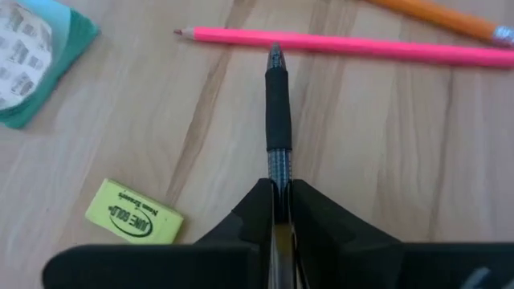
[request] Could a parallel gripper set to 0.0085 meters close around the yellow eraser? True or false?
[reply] false
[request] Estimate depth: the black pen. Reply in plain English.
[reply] Maybe 0.112 meters.
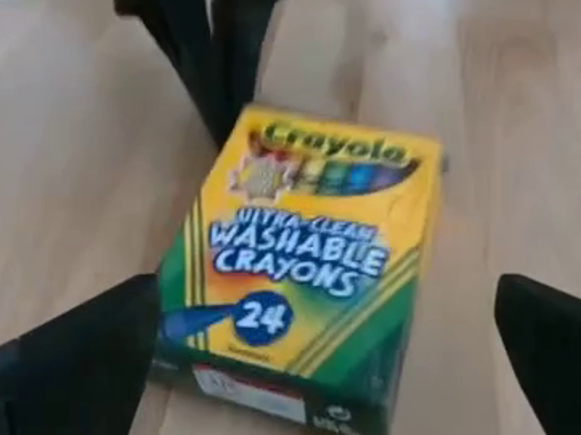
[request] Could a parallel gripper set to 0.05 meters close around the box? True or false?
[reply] false
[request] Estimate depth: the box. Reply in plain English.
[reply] Maybe 0.145 meters.
